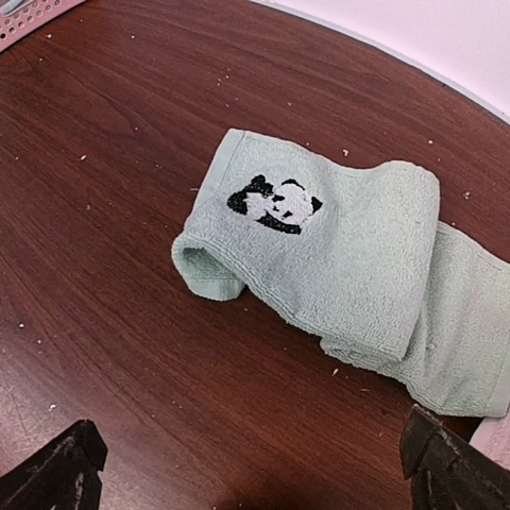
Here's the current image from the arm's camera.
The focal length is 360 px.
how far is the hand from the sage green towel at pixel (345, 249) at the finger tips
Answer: Roughly 16 cm.
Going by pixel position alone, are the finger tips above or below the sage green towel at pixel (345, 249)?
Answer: Below.
